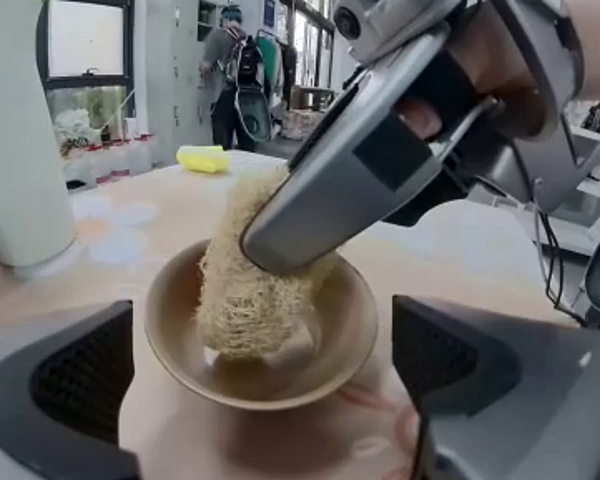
measured depth of the spot at (447, 231) - 1.0 ft
measured depth of the spot at (437, 223) - 1.1 ft
measured depth of the spot at (280, 34) - 11.0 ft
measured depth of the spot at (196, 60) - 5.9 ft
measured depth of the spot at (40, 205) - 0.5 ft
measured depth of the spot at (163, 156) - 6.9 ft
range to the spot at (165, 7) - 4.5 ft
